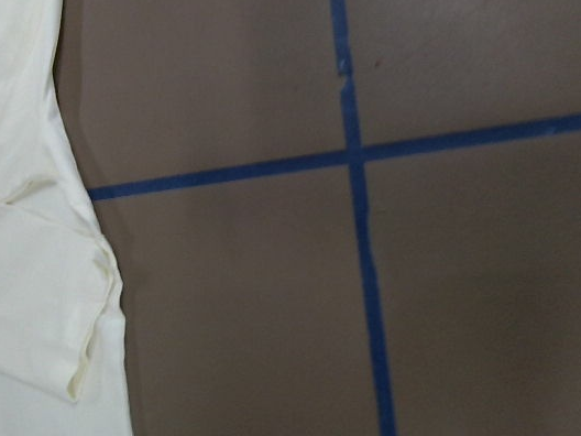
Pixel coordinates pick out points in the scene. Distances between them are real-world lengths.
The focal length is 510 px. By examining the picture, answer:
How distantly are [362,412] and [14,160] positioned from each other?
0.315 meters

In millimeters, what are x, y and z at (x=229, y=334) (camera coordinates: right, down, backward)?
(-41, 77, -338)

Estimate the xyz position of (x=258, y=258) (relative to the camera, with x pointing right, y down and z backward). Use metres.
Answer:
(-0.022, 0.027, -0.336)

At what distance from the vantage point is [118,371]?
1.166 ft

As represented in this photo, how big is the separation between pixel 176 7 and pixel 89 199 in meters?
0.155

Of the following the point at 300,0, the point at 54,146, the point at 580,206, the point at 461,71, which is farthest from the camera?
the point at 54,146

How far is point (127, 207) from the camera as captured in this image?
14.36 inches

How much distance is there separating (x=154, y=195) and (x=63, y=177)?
0.243 ft

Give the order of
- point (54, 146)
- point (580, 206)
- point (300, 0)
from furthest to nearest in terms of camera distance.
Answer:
1. point (54, 146)
2. point (300, 0)
3. point (580, 206)

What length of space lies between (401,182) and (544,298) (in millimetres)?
103

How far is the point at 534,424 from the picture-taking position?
28.9cm

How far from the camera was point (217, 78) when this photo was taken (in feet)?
1.161

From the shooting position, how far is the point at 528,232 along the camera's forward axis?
297 millimetres

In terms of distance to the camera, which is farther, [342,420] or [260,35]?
[260,35]

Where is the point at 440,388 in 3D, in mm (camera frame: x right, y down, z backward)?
(87, 99, -302)

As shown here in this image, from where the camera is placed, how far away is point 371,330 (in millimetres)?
314

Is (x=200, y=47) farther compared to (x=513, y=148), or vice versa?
(x=200, y=47)

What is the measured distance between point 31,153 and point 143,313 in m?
0.155

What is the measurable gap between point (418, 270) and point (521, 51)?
0.144 meters

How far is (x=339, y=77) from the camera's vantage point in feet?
1.086

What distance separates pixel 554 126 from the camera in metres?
0.297

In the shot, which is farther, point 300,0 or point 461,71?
point 300,0

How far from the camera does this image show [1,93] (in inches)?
15.77
